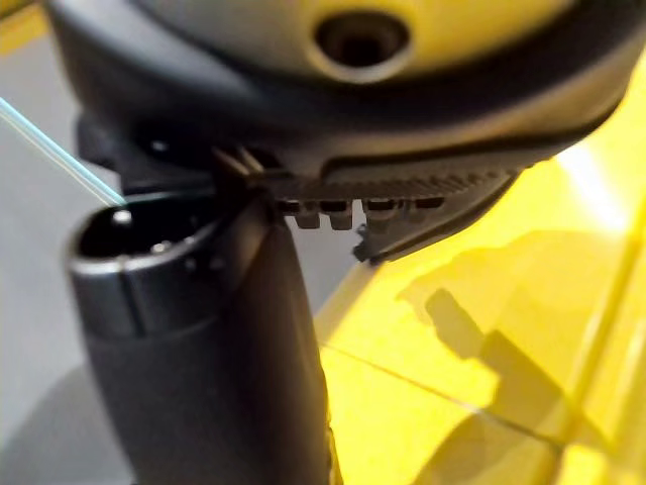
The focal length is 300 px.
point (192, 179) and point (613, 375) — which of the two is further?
point (613, 375)

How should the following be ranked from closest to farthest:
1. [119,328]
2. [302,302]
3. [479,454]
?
[119,328], [302,302], [479,454]

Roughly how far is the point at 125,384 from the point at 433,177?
0.066 m

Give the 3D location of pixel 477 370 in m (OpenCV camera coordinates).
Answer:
(0.062, 0.050, 0.127)

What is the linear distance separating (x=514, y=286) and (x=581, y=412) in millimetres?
59

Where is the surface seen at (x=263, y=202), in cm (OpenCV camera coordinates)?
(-1.3, -1.0, 6.3)

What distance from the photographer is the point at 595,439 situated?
0.272 feet

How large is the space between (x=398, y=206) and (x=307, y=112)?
64 millimetres

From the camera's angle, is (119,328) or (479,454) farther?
(479,454)

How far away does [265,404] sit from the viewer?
0.192ft

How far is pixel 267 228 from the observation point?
63 mm

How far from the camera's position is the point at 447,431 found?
0.398 ft

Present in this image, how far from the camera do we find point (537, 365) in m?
0.108

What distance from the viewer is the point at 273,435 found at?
6.1cm

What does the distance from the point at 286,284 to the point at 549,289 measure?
113 millimetres

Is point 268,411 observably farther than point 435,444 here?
No

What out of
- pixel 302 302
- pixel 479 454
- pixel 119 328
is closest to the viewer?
pixel 119 328

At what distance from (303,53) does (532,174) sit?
0.181m

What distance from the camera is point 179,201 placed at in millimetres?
56

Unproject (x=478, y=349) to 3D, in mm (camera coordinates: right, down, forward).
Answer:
(66, 43, 134)

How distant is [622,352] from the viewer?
90 mm

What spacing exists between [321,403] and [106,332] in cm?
5.3

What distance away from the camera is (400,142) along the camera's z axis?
5.2cm
